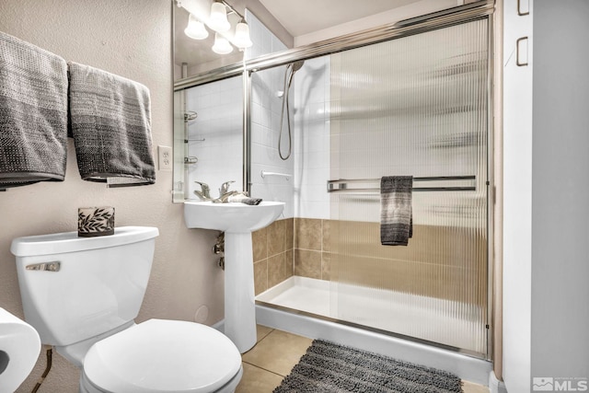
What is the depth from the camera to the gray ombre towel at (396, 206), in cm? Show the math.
Edge pixels: (396, 175), (396, 246)
Physical size across the line of sight ≈ 36.8 cm
Apparent size = 246 − 175 = 71 px
Focal length ≈ 290 px
Distance = focal length × physical size / apparent size = 290 × 36.8 / 71 = 150.3 cm
